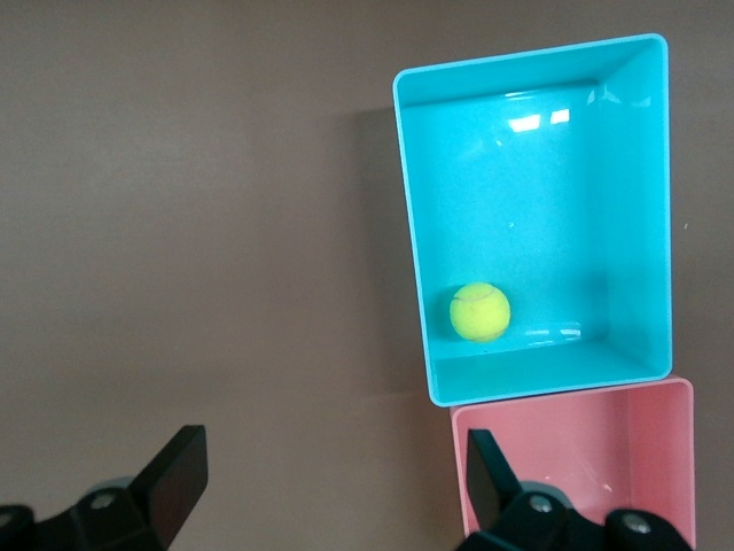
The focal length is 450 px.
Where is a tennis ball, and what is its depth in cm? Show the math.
Location: (479, 312)
Edge pixels: (450, 312), (510, 312)
Apparent size = 510 − 450 = 60 px
Real size ≈ 6.6 cm
Depth = focal length × real size ÷ apparent size = 450 × 6.6 ÷ 60 = 49.5 cm
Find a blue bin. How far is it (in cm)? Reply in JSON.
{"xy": [642, 208], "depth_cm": 44.3}
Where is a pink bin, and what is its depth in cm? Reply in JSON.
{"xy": [642, 442], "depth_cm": 52.2}
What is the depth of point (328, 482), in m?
0.568
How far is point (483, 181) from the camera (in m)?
0.507
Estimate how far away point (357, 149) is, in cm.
50.3
